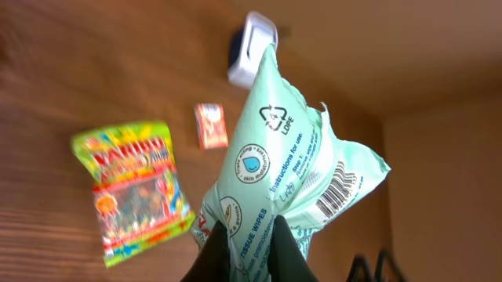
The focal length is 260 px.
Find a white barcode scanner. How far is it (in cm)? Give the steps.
Location: (253, 37)
Endpoints: (229, 81), (269, 20)
Apparent span = √((269 − 229)² + (81 − 20)²) = 73 px
True span ≈ 15.6 cm
Distance = focal length × true span ÷ apparent span = 260 × 15.6 ÷ 73 = 55.6 cm
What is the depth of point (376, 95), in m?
0.89
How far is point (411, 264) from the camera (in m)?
0.84
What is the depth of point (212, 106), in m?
0.48
